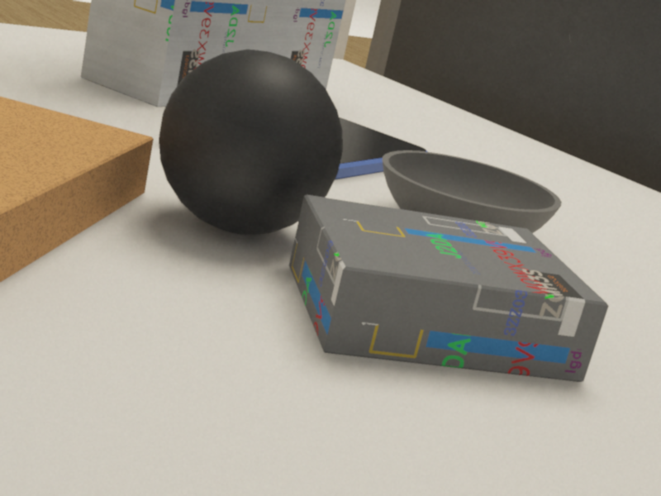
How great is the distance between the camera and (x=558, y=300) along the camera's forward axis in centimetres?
32.1

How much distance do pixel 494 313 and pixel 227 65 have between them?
0.442ft

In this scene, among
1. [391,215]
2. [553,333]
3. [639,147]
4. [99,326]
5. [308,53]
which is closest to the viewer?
[99,326]

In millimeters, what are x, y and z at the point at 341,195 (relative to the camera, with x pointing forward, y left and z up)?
(484, -5, 25)

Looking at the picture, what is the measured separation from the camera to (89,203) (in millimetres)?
362

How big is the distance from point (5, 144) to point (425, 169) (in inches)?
8.19

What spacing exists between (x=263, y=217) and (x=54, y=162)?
0.251 feet

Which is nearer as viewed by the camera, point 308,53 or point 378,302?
point 378,302

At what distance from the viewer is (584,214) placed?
55.4 centimetres

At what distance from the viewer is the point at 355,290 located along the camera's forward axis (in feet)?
1.003

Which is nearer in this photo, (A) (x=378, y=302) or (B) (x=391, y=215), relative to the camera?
(A) (x=378, y=302)

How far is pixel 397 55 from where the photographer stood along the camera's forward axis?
93.5 cm

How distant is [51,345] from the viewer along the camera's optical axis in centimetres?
27.8

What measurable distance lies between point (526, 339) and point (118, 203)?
6.54 inches

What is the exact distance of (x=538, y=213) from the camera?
1.413 feet

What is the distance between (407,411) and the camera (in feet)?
0.944

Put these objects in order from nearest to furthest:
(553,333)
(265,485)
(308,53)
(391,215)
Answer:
(265,485)
(553,333)
(391,215)
(308,53)

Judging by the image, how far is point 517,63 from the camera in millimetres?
823

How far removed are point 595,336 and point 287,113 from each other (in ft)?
0.430

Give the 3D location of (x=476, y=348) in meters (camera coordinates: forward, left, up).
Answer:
(0.321, -0.046, -0.032)

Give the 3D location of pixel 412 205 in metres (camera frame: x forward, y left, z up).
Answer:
(0.437, -0.035, 0.018)

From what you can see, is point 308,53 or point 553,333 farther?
point 308,53

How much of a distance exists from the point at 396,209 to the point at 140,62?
255 mm
